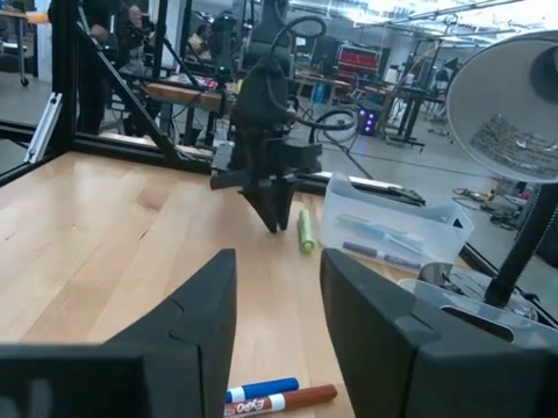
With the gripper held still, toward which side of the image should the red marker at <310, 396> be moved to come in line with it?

Left

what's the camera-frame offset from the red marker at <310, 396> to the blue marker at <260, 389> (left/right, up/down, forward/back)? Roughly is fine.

Left by 4 centimetres, then up by 1 centimetre, then back by 1 centimetre

